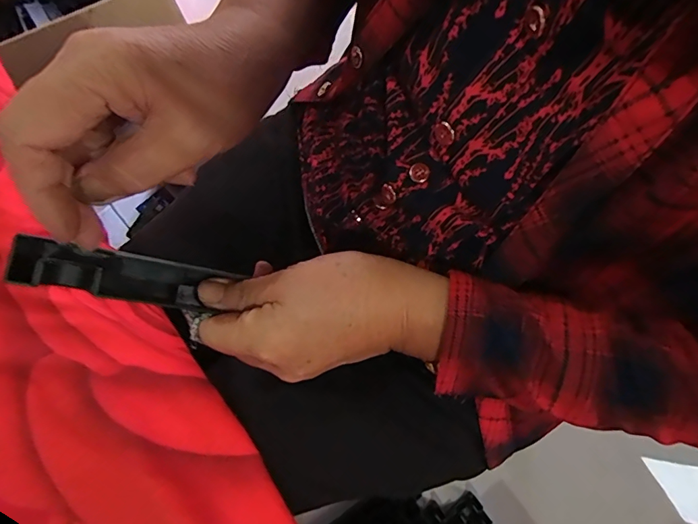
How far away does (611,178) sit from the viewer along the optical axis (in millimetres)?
166

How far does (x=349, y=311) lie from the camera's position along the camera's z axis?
0.785ft

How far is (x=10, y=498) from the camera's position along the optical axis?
0.285 meters

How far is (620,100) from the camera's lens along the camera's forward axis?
0.152 m

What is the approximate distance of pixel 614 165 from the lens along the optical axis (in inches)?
6.38

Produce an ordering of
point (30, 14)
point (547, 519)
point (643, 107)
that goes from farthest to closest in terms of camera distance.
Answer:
point (30, 14) > point (547, 519) > point (643, 107)

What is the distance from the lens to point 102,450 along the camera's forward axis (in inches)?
11.44

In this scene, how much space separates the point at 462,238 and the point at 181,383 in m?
0.217

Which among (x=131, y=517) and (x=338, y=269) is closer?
(x=338, y=269)

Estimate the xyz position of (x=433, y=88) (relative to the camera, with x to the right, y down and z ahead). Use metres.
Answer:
(0.044, -0.089, 0.227)

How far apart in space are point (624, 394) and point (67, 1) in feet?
4.015

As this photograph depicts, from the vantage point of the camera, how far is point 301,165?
37.6 cm

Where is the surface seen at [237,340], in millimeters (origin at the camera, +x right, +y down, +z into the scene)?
(-59, 42, 245)

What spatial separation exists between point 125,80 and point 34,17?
102.1 cm

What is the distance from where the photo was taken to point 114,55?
0.178m

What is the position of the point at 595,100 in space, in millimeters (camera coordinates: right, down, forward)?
(98, -64, 170)

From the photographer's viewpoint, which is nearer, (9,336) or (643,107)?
(643,107)

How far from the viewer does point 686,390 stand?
21.6 centimetres

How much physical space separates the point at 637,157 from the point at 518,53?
72mm

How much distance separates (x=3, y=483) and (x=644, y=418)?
373 mm

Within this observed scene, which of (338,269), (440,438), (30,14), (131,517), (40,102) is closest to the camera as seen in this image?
(40,102)

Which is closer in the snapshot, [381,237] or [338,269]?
[338,269]

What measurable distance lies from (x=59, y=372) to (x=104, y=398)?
0.033 meters
